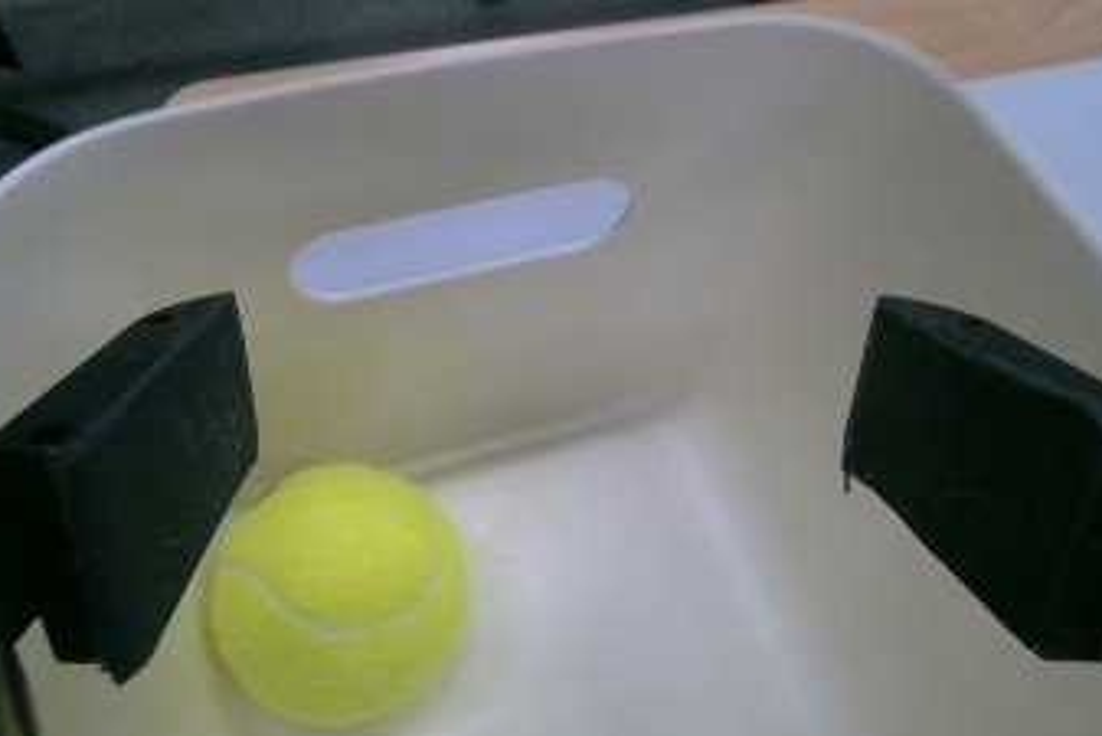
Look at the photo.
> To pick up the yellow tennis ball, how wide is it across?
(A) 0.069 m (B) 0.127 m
A
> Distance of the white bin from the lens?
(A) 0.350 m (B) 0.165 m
B
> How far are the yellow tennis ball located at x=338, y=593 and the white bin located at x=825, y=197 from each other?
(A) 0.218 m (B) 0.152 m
B
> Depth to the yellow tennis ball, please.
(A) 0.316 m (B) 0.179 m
B
